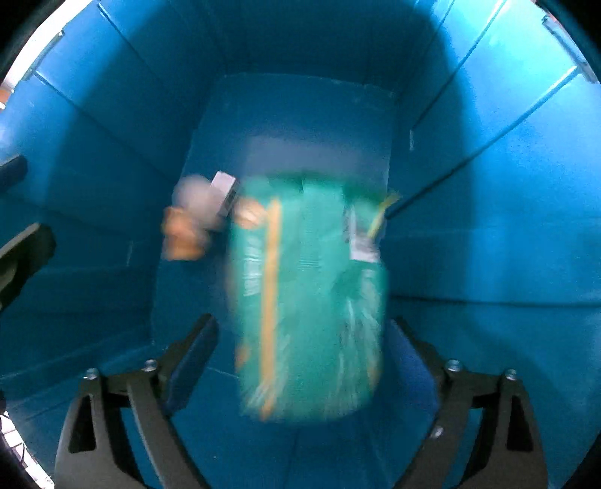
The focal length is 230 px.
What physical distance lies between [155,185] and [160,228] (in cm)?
7.8

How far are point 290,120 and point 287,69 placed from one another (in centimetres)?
12.0

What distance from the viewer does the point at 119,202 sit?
0.256m

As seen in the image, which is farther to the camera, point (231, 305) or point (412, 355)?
point (231, 305)

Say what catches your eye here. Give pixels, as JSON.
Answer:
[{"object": "green packet", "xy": [308, 301]}]

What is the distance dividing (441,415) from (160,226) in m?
0.441

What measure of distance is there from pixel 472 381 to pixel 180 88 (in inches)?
19.91

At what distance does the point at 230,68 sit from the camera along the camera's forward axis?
0.324m

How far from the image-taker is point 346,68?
0.295 m

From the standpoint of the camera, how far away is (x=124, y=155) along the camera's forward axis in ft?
0.790

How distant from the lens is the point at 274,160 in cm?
32.5

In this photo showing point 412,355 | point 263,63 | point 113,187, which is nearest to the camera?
point 412,355

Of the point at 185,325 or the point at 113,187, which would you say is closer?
the point at 113,187

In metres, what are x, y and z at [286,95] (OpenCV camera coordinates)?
(-0.025, -0.274, 0.332)

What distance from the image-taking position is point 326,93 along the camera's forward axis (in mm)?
326

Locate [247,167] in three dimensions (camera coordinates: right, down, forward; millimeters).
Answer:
(-82, -131, 327)

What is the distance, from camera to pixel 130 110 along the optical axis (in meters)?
0.218

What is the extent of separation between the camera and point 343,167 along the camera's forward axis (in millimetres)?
320
